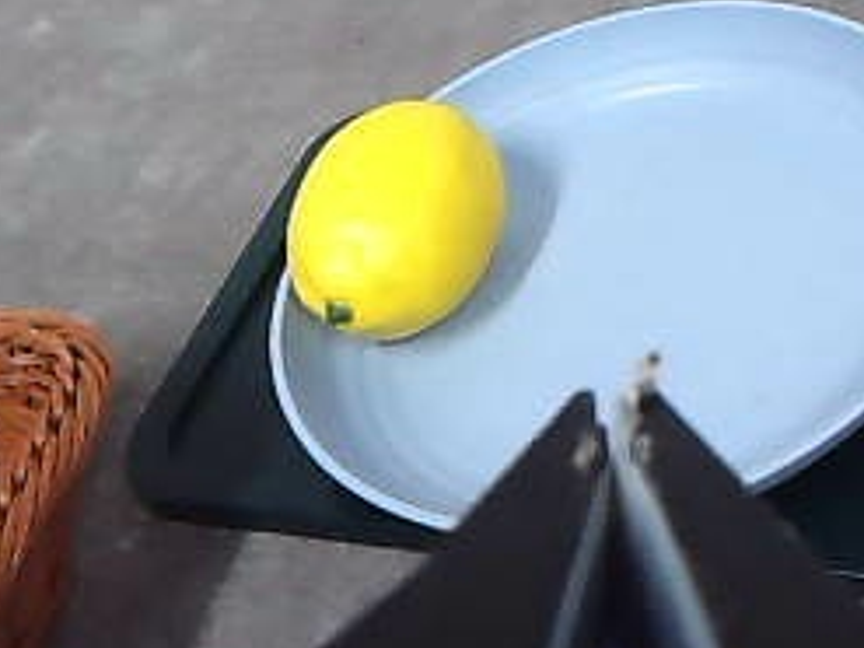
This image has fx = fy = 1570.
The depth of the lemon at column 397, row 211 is 422mm.
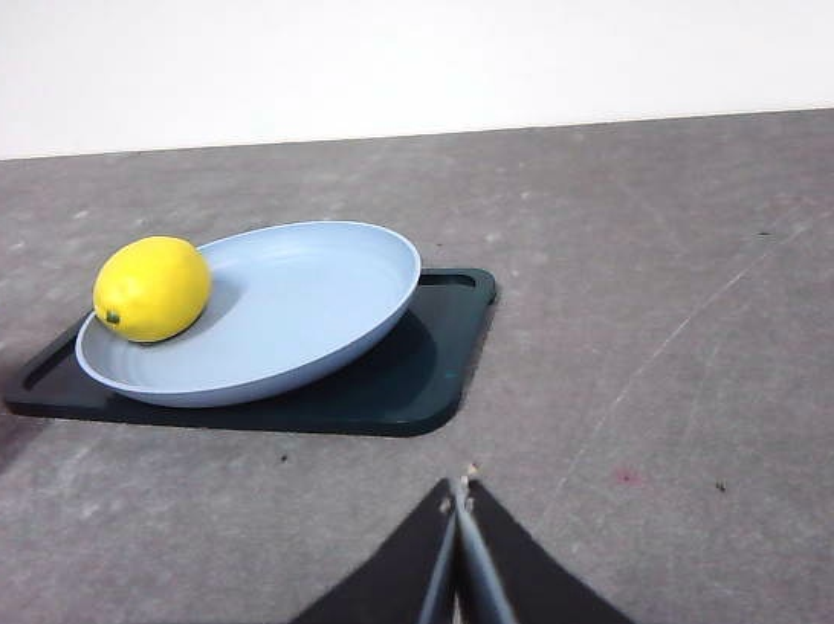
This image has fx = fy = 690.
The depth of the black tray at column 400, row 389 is 356mm.
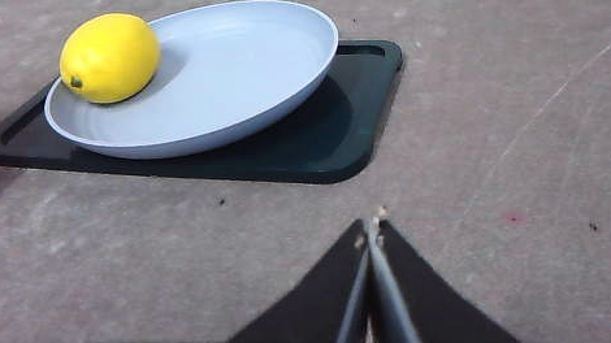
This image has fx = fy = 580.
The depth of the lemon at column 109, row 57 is 391mm.
